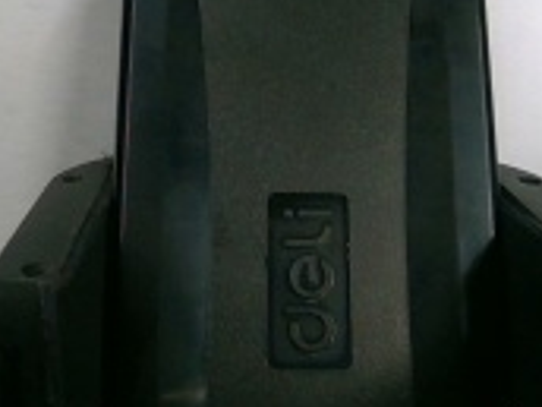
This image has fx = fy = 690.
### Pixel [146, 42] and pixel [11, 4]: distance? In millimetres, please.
64 millimetres

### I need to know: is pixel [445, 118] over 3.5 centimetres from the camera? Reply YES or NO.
YES

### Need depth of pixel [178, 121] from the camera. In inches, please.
3 inches

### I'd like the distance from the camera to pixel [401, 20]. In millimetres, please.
83 millimetres

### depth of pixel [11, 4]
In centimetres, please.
13 centimetres

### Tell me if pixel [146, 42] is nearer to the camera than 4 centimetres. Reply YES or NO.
NO

